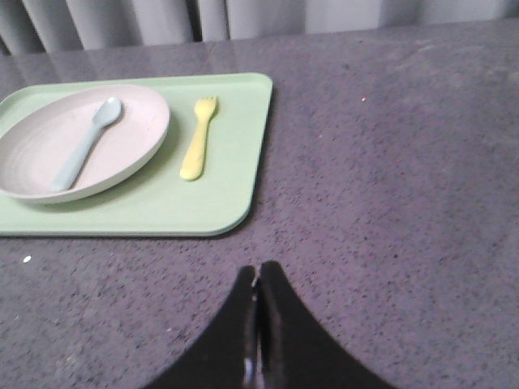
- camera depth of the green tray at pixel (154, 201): 38.4 centimetres.
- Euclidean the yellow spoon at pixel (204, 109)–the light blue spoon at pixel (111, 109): 11.8 centimetres.
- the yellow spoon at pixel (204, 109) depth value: 48.5 centimetres.
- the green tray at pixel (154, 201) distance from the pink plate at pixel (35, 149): 19.1 centimetres.
